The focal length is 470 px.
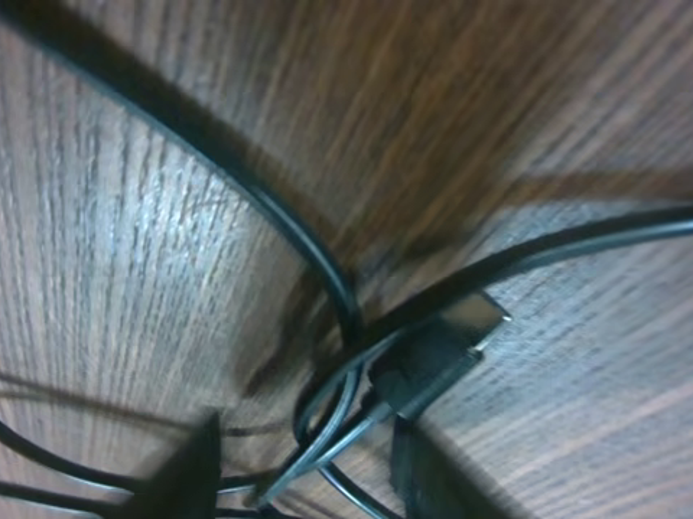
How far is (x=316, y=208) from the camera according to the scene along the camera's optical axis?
62mm

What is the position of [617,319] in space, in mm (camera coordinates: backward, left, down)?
(-68, -38, 8)

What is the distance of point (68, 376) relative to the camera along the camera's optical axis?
10.1 cm

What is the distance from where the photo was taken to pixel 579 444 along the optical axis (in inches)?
3.63

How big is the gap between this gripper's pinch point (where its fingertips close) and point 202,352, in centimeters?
2.7

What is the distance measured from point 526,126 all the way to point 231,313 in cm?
5.3

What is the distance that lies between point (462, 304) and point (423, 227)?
0.013 meters

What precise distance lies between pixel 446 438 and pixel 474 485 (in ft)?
0.110

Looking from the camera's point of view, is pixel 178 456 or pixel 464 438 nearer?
pixel 178 456

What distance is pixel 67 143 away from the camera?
2.34 inches

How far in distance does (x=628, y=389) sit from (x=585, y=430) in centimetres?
1.4

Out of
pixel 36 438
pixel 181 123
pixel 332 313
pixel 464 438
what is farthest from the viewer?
pixel 36 438

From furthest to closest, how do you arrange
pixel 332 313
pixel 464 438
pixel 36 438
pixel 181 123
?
pixel 36 438, pixel 464 438, pixel 332 313, pixel 181 123

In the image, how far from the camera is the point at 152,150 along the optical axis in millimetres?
59

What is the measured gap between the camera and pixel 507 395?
0.083 metres

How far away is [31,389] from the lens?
10.8 cm

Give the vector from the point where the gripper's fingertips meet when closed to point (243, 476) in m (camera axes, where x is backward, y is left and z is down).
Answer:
(-0.026, 0.020, 0.022)

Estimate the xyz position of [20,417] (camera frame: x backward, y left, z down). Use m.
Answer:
(-0.119, 0.088, 0.043)

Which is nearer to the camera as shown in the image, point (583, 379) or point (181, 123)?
point (181, 123)

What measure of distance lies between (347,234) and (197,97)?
0.085 ft

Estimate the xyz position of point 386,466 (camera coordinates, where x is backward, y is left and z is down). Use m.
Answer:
(-0.110, -0.009, 0.048)

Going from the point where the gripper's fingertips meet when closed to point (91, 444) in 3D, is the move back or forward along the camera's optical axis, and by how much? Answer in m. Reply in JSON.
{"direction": "forward", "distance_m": 0.031}

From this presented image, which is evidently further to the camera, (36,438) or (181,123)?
(36,438)

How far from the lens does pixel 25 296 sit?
8.3 centimetres

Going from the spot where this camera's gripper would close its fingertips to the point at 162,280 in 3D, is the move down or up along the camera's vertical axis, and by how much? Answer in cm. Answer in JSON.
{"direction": "up", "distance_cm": 3.1}

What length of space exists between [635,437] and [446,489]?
4.8 centimetres

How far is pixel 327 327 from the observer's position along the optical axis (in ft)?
0.258
